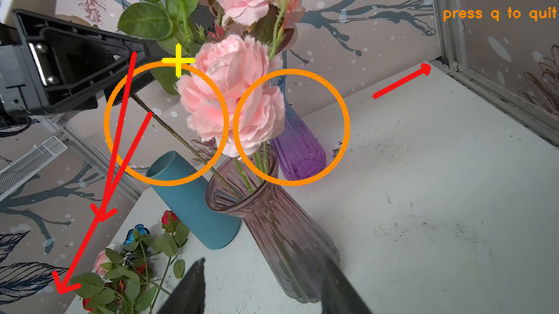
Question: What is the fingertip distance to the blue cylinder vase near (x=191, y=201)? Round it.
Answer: 37 centimeters

